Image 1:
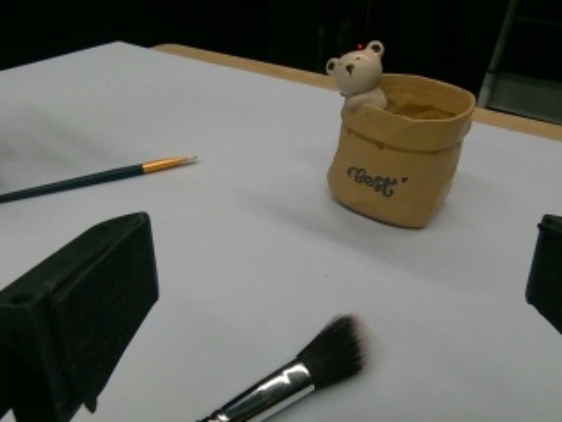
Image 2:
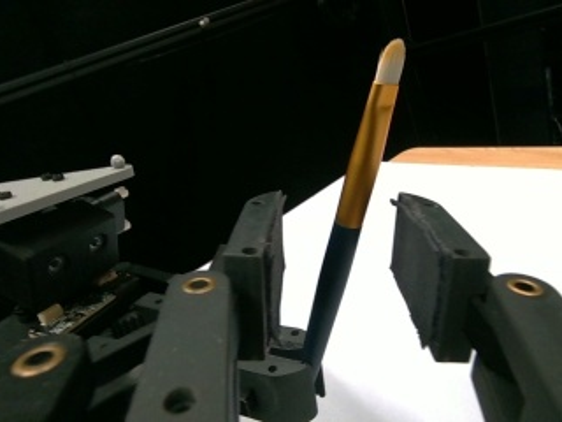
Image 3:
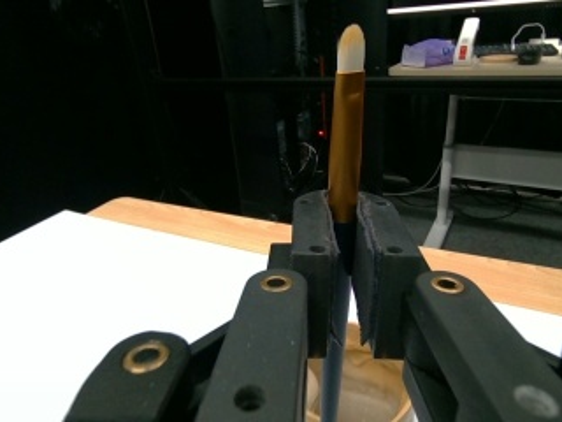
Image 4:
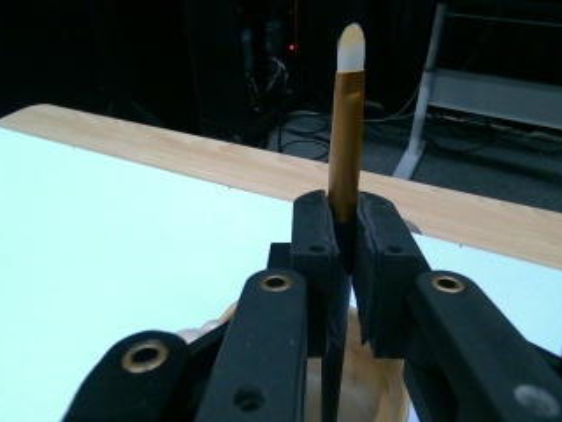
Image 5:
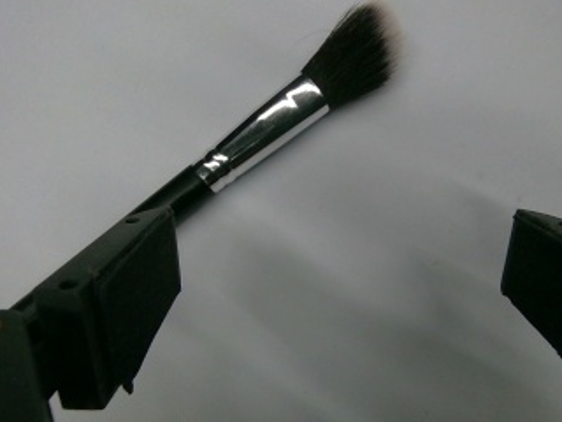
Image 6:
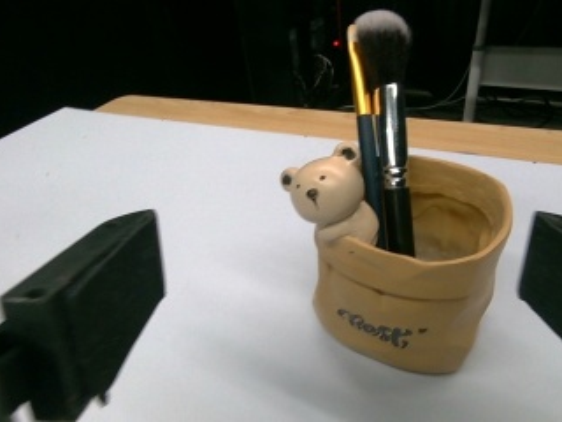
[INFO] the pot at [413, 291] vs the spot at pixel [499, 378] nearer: The pot at [413, 291].
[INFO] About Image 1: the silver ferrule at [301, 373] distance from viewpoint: 15.7 cm.
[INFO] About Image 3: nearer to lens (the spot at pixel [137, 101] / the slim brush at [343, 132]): The slim brush at [343, 132].
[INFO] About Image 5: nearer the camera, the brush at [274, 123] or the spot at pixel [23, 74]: The brush at [274, 123].
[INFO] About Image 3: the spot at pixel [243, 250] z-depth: 46.2 cm.
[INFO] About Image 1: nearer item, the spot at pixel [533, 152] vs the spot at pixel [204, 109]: The spot at pixel [533, 152].
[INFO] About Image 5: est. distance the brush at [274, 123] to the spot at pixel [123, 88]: 6.1 cm.
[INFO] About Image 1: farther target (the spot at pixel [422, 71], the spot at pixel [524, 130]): The spot at pixel [422, 71].
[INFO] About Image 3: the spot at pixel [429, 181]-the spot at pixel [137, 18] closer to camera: The spot at pixel [137, 18].
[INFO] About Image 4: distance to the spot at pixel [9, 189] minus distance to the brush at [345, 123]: 27.8 cm.
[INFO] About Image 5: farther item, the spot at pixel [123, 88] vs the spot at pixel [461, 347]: The spot at pixel [123, 88].
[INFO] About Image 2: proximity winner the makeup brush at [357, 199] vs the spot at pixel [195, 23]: The makeup brush at [357, 199].
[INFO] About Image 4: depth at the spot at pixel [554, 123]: 130.5 cm.
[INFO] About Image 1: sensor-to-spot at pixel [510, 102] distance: 146.8 cm.
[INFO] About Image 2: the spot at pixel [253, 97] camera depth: 123.1 cm.
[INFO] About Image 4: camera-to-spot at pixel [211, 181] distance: 39.3 cm.
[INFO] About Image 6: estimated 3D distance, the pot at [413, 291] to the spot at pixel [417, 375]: 6.3 cm.
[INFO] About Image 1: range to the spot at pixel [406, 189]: 22.3 cm.
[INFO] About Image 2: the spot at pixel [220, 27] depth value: 111.1 cm.
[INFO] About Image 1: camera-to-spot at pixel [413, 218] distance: 23.6 cm.
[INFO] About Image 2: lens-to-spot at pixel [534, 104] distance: 132.8 cm.
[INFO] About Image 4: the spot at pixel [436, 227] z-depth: 31.5 cm.
